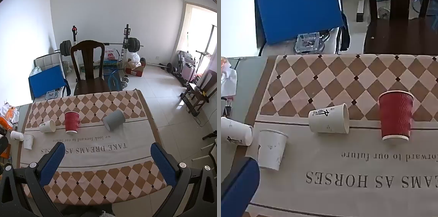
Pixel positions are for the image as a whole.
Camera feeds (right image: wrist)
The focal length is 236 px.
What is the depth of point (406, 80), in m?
0.680
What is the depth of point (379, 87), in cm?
67.1
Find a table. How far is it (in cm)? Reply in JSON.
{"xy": [245, 75], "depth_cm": 73.0}
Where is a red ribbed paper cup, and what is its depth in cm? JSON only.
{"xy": [396, 115], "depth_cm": 53.3}
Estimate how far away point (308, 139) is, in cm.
58.3
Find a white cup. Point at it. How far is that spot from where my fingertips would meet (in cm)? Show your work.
Where the fingertips would meet: at (354, 151), depth ≈ 13.1 cm
White cup: at (329, 118), depth ≈ 54.8 cm
Forward = object depth − fingertip depth = 54.8 − 13.1 = 41.7 cm
Right of the fingertips ≈ -5.9 cm
Down from the fingertips ≈ 3.2 cm
Straight-line distance = √(forward² + right² + down²) = √(41.7² + (-5.9)² + 3.2²) = 42.2 cm
